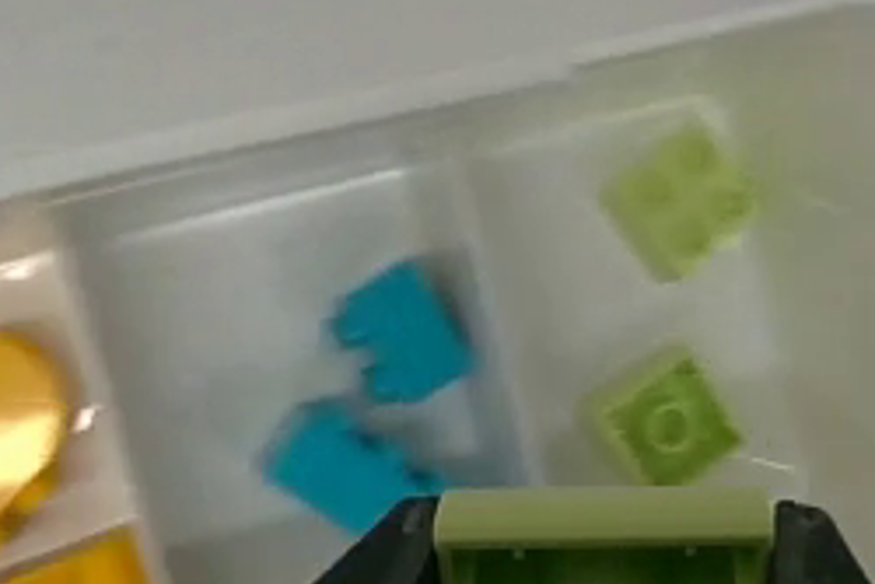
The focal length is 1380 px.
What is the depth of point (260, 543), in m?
0.359
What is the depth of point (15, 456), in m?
0.306
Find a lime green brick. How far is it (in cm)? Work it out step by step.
Pixel: (677, 201)
Edges: (628, 243), (733, 161)
Size in the image = √((733 − 628)² + (243 − 161)²) = 133 px
True size ≈ 3.7 cm
Distance from the camera = focal length × true size ÷ size in the image = 1380 × 3.7 ÷ 133 = 38.4 cm
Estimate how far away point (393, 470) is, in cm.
33.4
